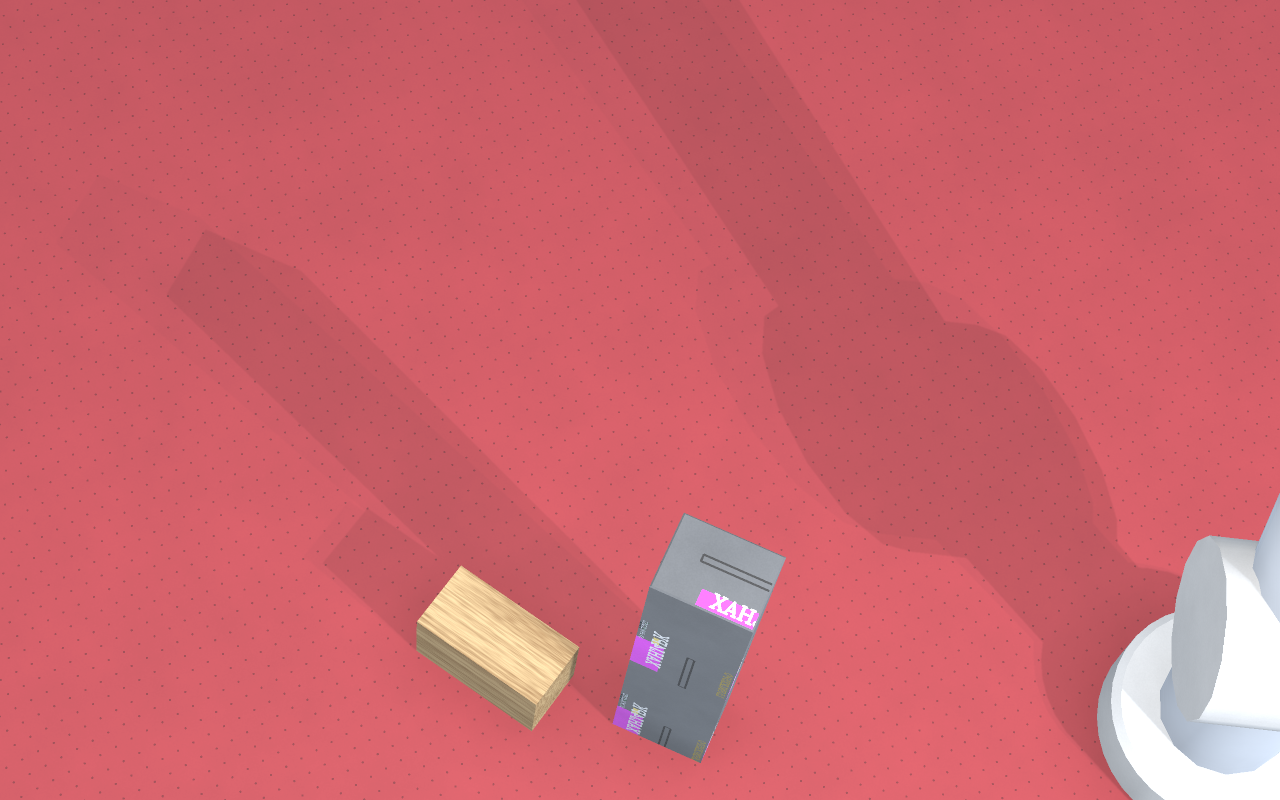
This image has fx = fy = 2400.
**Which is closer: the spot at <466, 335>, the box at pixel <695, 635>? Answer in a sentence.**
The box at pixel <695, 635> is nearer the lens.

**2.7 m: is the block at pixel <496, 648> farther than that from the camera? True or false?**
False

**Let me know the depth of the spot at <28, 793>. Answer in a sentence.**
It's about 1.17 m away.

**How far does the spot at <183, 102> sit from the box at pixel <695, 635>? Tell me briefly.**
Roughly 0.48 m.

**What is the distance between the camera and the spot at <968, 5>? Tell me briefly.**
About 1.41 m.

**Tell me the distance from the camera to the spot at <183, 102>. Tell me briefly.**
Roughly 1.34 m from the viewpoint.

